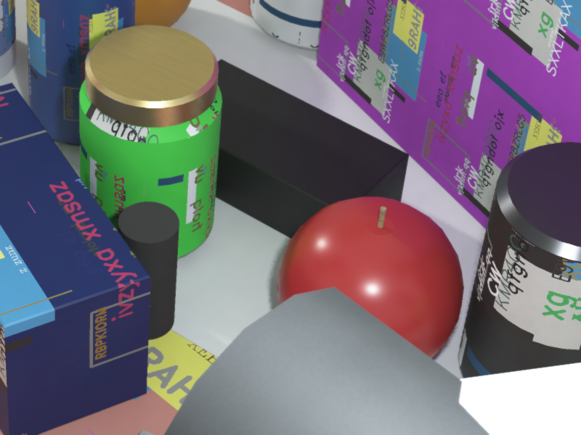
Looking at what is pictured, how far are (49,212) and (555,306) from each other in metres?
0.215

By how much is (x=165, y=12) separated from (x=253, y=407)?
541 millimetres

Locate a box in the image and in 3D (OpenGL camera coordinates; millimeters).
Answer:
(294, 155), at (2, 30, -800)

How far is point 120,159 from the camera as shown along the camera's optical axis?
0.735 metres

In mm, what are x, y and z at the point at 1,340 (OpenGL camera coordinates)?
(-115, -49, -657)

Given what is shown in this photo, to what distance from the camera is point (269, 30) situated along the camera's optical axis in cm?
91.7

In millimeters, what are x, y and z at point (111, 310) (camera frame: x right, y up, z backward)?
(-73, -38, -676)

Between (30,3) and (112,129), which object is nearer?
(112,129)

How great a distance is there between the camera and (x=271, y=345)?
36.8 cm

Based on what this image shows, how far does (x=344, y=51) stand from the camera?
87.7 cm

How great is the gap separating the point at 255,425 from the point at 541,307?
33.8cm

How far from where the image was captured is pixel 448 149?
82.5cm

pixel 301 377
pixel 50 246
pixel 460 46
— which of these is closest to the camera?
pixel 301 377

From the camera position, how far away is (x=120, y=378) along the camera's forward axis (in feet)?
2.322

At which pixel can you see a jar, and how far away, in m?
(152, 126), 0.723 m

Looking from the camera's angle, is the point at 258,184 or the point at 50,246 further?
the point at 258,184

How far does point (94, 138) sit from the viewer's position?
0.737 m

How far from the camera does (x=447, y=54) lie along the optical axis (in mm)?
799

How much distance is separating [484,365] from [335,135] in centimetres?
15.3
